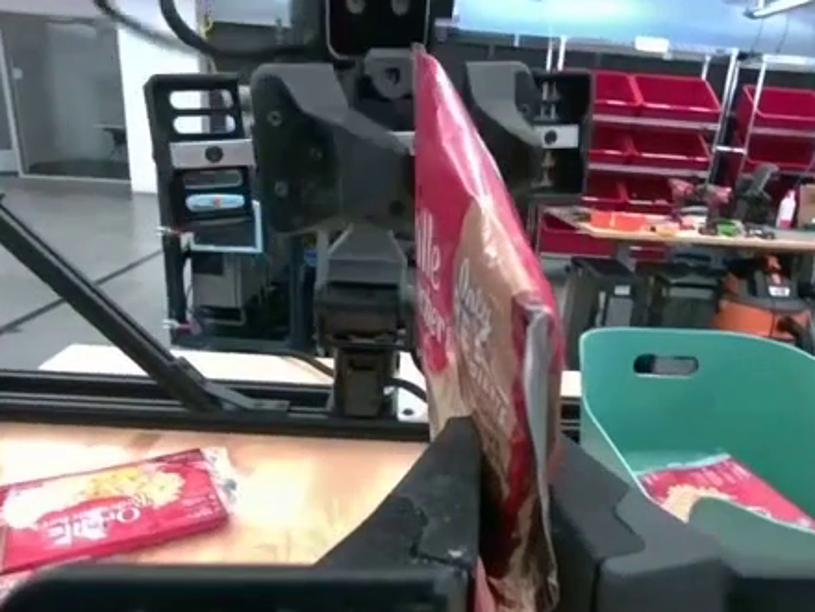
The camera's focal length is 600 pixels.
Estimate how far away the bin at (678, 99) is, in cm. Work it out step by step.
True span: about 47.5 cm
Edges: (638, 96), (718, 100)
Span in the image = sqrt((718 - 638)^2 + (100 - 96)^2) = 80 px
Distance from the camera = focal length * true span / span in the image = 600 * 47.5 / 80 = 356.2 cm
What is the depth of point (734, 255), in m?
2.98
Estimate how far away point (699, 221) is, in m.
3.00
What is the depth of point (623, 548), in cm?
6.0
